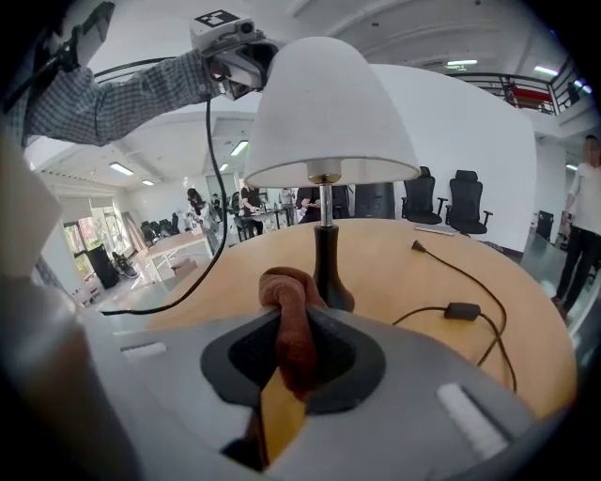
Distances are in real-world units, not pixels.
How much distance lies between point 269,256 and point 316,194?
1.309 metres

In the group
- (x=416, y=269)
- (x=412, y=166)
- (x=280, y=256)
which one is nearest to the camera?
(x=412, y=166)

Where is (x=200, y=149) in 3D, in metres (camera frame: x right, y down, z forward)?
(-2.397, -2.101, 2.702)

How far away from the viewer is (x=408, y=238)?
39.8cm

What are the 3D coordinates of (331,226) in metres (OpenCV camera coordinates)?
(0.042, -0.012, 0.177)

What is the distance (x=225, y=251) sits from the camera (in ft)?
1.605

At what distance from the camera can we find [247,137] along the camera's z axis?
2.887 metres

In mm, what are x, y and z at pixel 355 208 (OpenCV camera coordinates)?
(879, -440, 2097)

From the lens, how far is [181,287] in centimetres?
28.9

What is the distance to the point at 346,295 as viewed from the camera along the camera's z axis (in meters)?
0.203

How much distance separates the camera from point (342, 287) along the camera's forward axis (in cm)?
20.1

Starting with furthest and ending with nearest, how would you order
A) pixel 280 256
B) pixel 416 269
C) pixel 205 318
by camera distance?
pixel 280 256 > pixel 416 269 > pixel 205 318

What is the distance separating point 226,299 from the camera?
24.5cm

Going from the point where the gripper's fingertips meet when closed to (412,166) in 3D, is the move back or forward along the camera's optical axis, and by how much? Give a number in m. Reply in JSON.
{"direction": "back", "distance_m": 0.030}

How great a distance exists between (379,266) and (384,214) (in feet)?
5.986

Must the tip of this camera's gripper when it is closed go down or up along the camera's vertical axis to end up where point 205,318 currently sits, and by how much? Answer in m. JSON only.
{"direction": "down", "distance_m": 0.089}

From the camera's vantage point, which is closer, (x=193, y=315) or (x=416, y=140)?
(x=193, y=315)

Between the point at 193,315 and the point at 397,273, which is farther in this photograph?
the point at 397,273

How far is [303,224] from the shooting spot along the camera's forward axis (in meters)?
0.689

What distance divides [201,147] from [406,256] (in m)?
4.090

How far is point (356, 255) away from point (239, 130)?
348.7 cm

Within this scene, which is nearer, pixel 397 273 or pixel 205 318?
pixel 205 318

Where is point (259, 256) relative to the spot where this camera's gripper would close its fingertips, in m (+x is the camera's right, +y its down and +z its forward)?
(-0.113, 0.007, 0.312)

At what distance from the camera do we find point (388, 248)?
357mm

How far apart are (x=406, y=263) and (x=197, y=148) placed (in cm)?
412.8

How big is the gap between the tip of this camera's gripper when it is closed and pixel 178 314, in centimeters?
26.4

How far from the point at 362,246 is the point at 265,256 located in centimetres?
28.7
